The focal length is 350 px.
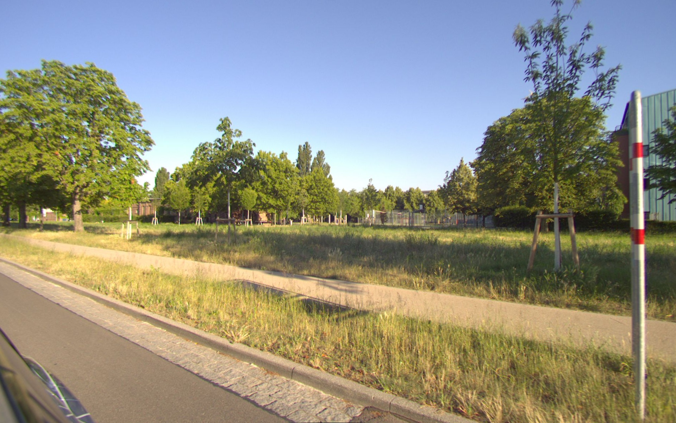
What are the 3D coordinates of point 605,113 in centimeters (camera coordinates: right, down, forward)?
(510, -176, 657)

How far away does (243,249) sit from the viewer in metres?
14.2

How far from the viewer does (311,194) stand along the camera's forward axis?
58678mm

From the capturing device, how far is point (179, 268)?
10.2 m

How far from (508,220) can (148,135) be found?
3375 cm

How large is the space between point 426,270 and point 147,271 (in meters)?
7.33

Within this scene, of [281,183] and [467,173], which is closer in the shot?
[467,173]

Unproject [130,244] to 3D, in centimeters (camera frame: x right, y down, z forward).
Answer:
(-1066, 172, 1847)

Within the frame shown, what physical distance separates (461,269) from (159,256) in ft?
36.2

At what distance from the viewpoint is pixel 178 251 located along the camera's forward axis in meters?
13.7

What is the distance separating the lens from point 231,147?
14.5 m

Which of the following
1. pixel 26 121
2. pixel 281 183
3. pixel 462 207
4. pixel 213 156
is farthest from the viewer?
pixel 281 183

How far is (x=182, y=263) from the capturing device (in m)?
11.3

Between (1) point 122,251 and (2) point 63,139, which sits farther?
(2) point 63,139

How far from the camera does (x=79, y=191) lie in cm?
2586

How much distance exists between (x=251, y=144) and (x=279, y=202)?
116 ft

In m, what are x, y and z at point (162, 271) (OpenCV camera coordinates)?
(-4.74, 1.64, 9.78)

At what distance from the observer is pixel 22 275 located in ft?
32.7

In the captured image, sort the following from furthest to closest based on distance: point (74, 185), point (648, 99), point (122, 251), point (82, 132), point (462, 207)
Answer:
point (462, 207)
point (74, 185)
point (82, 132)
point (122, 251)
point (648, 99)

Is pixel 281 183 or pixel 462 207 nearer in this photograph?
pixel 462 207

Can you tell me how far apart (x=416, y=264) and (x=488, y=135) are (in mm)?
23036

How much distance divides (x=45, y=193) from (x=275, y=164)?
26418 millimetres

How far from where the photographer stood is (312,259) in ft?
35.4
